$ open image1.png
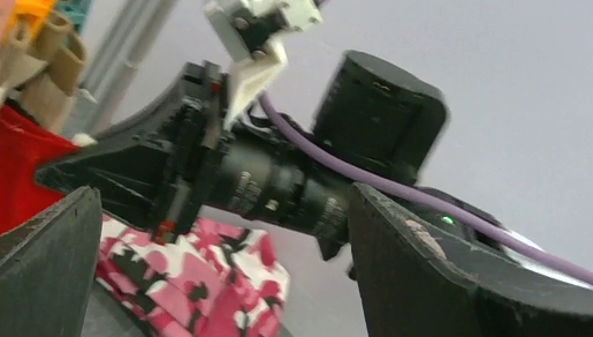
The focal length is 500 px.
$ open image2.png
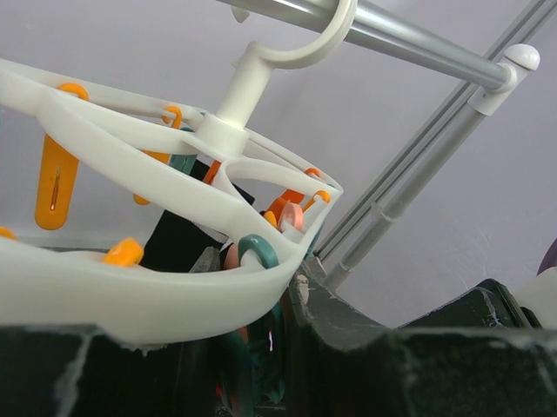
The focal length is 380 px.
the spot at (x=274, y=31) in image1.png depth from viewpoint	9.8 in
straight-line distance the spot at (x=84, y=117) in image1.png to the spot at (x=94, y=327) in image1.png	9.4 in
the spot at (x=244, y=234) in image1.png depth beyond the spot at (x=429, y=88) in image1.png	19.8 in
